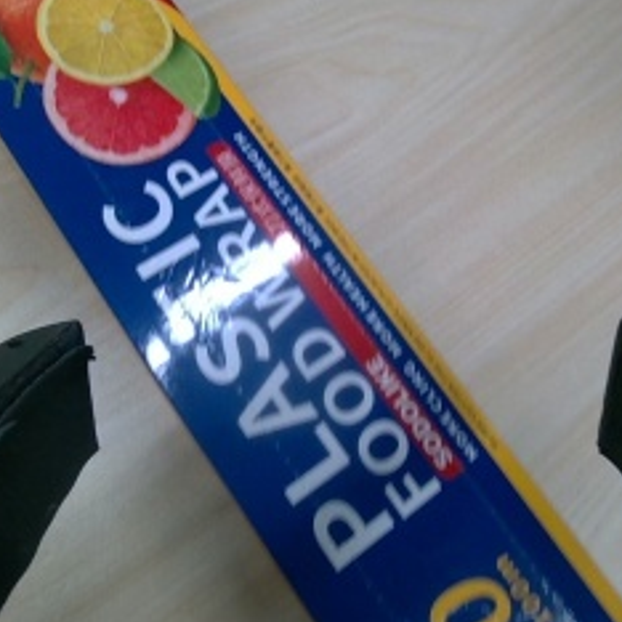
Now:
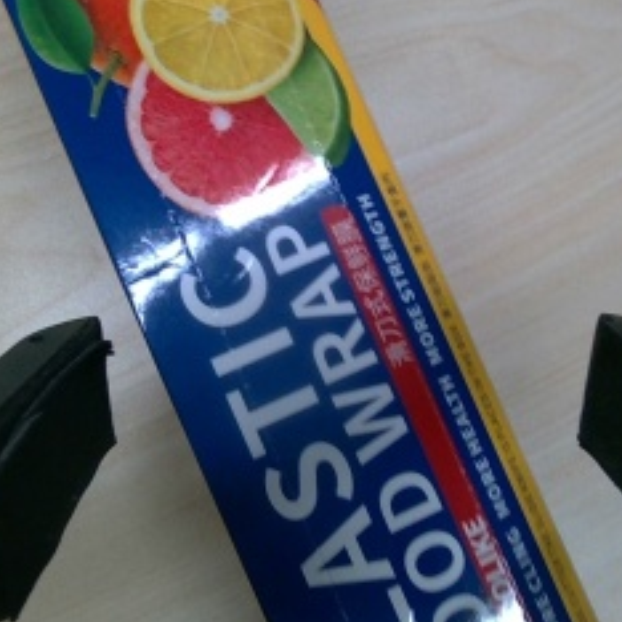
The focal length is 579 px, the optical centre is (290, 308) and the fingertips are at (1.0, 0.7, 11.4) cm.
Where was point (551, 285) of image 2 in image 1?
[430, 233]
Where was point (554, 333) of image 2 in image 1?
[442, 270]
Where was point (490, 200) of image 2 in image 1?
[366, 175]
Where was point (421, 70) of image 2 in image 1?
[287, 88]
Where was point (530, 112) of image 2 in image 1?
[382, 107]
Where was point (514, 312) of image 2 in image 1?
[403, 260]
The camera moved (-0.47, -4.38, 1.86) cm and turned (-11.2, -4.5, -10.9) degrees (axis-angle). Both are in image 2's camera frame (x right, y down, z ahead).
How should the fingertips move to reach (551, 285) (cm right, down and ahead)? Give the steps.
Same point in image 1: (430, 233)
Lens distortion: small
With the camera's turn undone = (430, 233) rotated by (11.2, 4.5, 10.9) degrees = (510, 146)
Parallax in y = 146 − 285 = -139 px
Pixels from centre = 146 − 308 = -162 px
Depth = (focal length × move down − pixels from centre × move ahead) ÷ parallax = (579 × (-4.38) − (-162) × 1.86) ÷ (-139) = (-2536.02 − (-301.32)) ÷ (-139) = -2234.7 ÷ (-139) = 16.1 cm
Right of the camera = (x − centre x) × depth ÷ focal length = (551 − 290) × 16.1 ÷ 579 = 7.3 cm
Down from the camera = (y − centre y) × depth ÷ focal length = (285 − 308) × 16.1 ÷ 579 = -0.6 cm
Offset = (right, down, depth) − fingertips = (7.3, -0.6, 16.1) − (1.0, 0.7, 11.4) = (6.3, -1.3, 4.7) cm
Between the fingers? no
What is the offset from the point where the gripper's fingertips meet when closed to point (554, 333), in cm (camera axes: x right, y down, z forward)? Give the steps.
Same point in image 1: (442, 270)
Lens distortion: small
With the camera's turn undone = (442, 270) rotated by (11.2, 4.5, 10.9) degrees = (512, 188)
Parallax in y = 188 − 333 = -145 px
Pixels from centre = 188 − 308 = -120 px
Depth = (focal length × move down − pixels from centre × move ahead) ÷ parallax = (579 × (-4.38) − (-120) × 1.86) ÷ (-145) = (-2536.02 − (-223.2)) ÷ (-145) = -2312.82 ÷ (-145) = 16.0 cm
Right of the camera = (x − centre x) × depth ÷ focal length = (554 − 290) × 16.0 ÷ 579 = 7.3 cm
Down from the camera = (y − centre y) × depth ÷ focal length = (333 − 308) × 16.0 ÷ 579 = 0.7 cm
Offset = (right, down, depth) − fingertips = (7.3, 0.7, 16.0) − (1.0, 0.7, 11.4) = (6.3, 0.0, 4.6) cm
Between the fingers? no
